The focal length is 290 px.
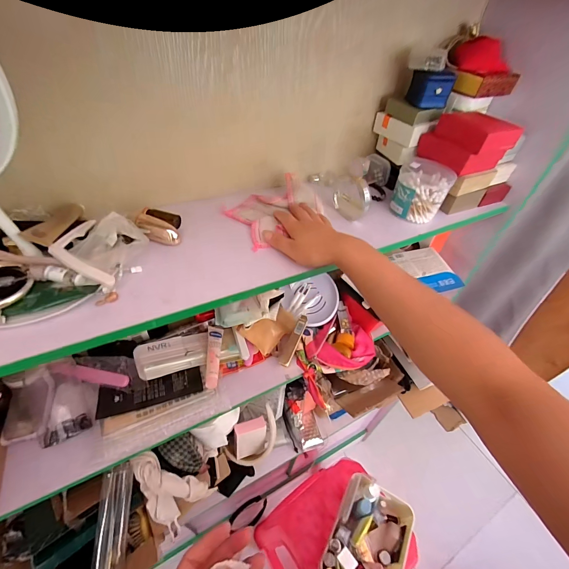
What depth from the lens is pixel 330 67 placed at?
47.2cm

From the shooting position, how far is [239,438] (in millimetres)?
663

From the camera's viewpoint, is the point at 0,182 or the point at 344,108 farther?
the point at 344,108

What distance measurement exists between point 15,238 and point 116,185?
0.548 feet

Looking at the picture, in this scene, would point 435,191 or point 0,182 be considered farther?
point 435,191

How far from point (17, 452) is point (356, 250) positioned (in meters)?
0.606

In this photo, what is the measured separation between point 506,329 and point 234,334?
1146mm

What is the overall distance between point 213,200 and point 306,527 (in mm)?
840

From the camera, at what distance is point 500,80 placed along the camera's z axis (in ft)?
1.596

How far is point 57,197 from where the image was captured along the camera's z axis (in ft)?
1.317

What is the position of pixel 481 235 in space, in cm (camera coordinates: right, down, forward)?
(42.3, -10.5, 62.3)

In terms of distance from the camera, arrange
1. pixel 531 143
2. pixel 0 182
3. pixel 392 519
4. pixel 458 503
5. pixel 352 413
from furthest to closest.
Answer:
pixel 458 503, pixel 392 519, pixel 352 413, pixel 531 143, pixel 0 182

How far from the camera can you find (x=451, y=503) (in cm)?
112.7

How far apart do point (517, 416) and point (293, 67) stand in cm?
51.2

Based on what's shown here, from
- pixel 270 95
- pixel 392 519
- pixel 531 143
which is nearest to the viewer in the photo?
pixel 270 95

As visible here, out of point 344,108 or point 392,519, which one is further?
point 392,519

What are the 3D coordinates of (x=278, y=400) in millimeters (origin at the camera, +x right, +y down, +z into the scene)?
(-14, 293, 730)

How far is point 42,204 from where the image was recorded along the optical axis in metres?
0.392

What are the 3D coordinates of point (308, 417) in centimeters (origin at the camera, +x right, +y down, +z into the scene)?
(6.9, 38.4, 83.6)

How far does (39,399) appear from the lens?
472 millimetres

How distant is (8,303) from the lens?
0.289 m

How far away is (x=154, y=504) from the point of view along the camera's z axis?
21.51 inches

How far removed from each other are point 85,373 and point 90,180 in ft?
1.048
